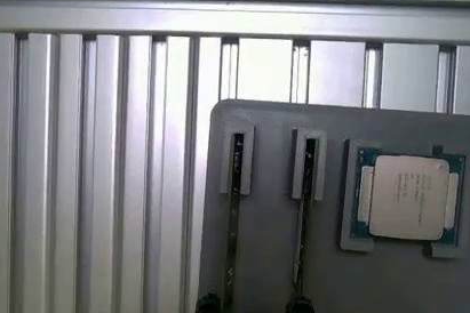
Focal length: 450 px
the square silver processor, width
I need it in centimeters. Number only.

3.8

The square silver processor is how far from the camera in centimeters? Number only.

22.6

